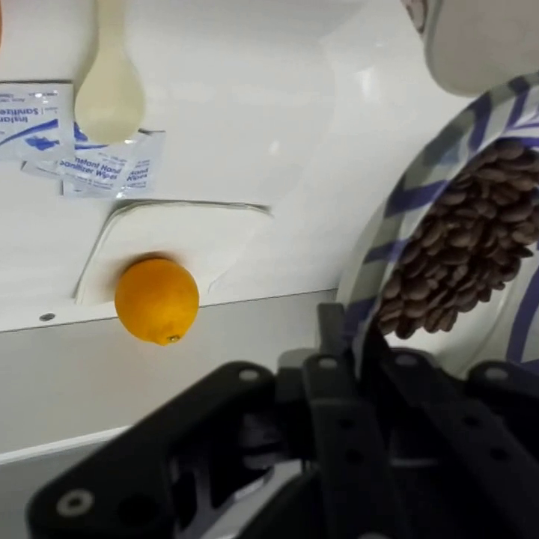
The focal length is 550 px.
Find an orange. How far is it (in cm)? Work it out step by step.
Position in the image: (157, 290)
Opposite edges: (116, 289), (197, 311)
Apparent size = √((197 - 116)² + (311 - 289)²) = 84 px
Real size ≈ 6.2 cm
Distance from the camera = focal length × real size / apparent size = 550 × 6.2 / 84 = 40.6 cm
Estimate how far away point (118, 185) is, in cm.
33.2
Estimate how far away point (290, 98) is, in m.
0.325
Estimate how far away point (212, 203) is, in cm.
39.1
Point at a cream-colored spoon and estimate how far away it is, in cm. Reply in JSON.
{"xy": [110, 96], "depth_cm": 27.0}
